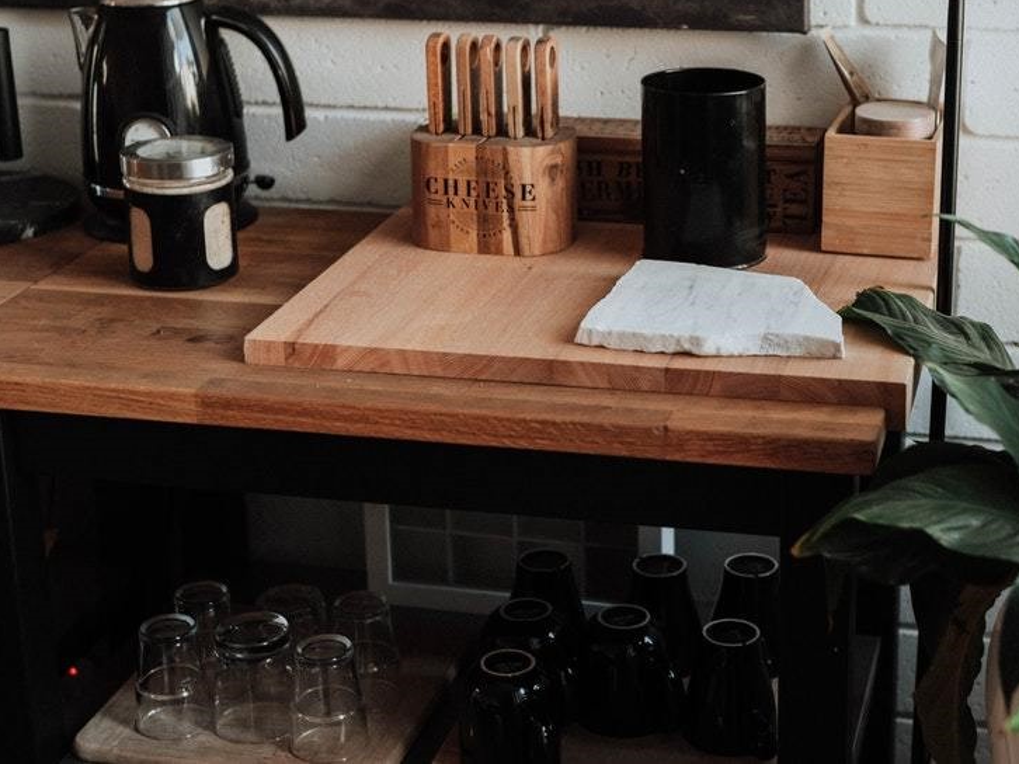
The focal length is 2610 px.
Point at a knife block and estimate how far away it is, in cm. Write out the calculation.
Location: (493, 193)
Endpoints: (411, 191), (576, 195)
Size in the image = √((576 - 411)² + (195 - 191)²) = 165 px
Actual size ≈ 15.0 cm
Depth = focal length · actual size / size in the image = 2610 · 15.0 / 165 = 237.3 cm
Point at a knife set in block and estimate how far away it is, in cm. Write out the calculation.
Location: (493, 150)
Endpoints: (487, 35), (498, 254)
Size in the image = √((498 - 487)² + (254 - 35)²) = 219 px
Actual size ≈ 20.0 cm
Depth = focal length · actual size / size in the image = 2610 · 20.0 / 219 = 238.4 cm
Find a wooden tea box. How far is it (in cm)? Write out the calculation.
Location: (628, 190)
Endpoints: (577, 167), (818, 181)
Size in the image = √((818 - 577)² + (181 - 167)²) = 241 px
Actual size ≈ 22.9 cm
Depth = focal length · actual size / size in the image = 2610 · 22.9 / 241 = 248.0 cm
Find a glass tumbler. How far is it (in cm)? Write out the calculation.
Location: (253, 679)
Endpoints: (251, 743), (254, 611)
Size in the image = √((254 - 251)² + (743 - 611)²) = 132 px
Actual size ≈ 11.9 cm
Depth = focal length · actual size / size in the image = 2610 · 11.9 / 132 = 235.3 cm
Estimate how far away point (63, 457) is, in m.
2.184
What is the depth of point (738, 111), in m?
2.276
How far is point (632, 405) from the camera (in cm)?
208.4
